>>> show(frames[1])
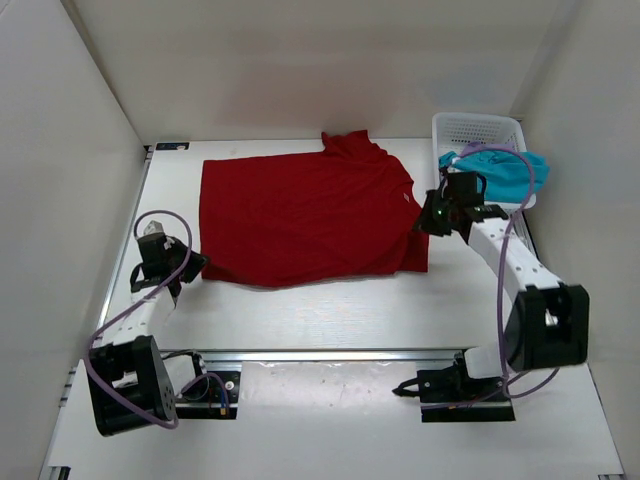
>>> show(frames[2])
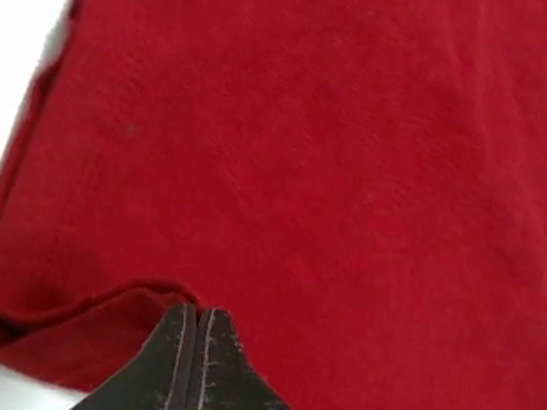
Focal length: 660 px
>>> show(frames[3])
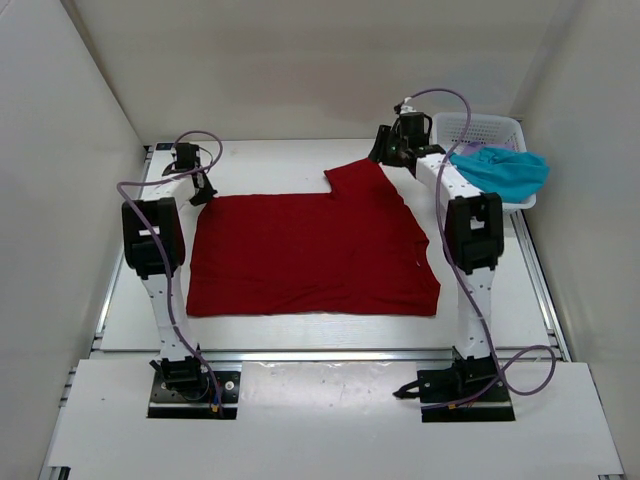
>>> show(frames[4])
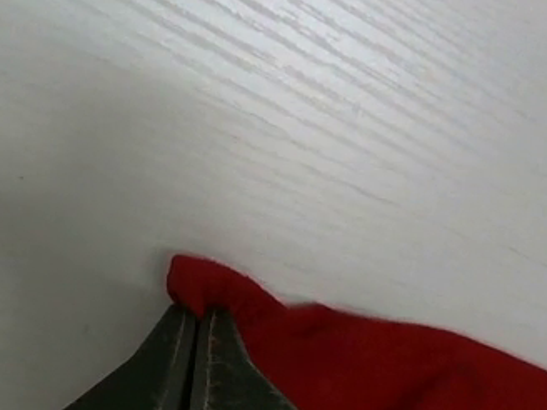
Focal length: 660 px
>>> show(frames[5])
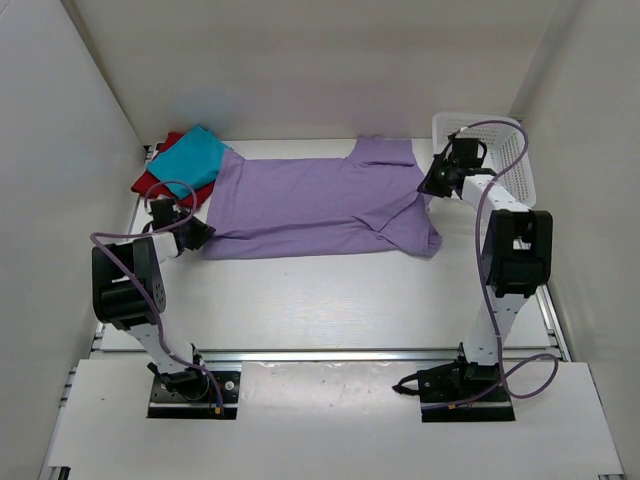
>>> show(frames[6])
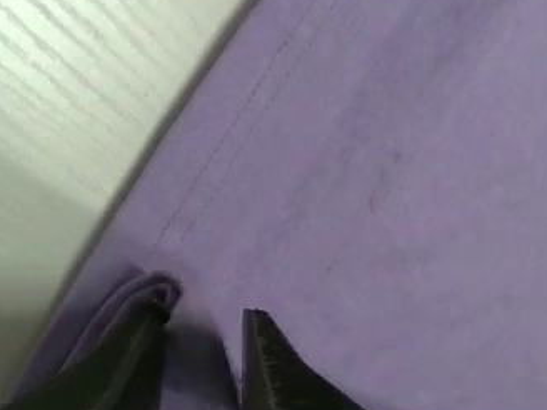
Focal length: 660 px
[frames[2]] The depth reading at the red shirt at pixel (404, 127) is twenty-seven centimetres.
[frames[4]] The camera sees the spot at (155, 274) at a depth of fifteen centimetres.
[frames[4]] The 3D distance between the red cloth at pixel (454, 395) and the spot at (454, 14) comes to nine centimetres.
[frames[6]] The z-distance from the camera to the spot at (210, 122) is fifteen centimetres.
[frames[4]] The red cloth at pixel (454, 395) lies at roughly seventeen centimetres from the camera.
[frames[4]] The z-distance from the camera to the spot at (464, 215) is sixteen centimetres.
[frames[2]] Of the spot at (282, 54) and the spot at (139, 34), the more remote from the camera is the spot at (282, 54).
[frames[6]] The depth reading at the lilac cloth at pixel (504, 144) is twenty-four centimetres.
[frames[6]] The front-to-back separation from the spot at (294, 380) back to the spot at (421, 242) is twelve centimetres.
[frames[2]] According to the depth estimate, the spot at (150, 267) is twenty centimetres from the camera.
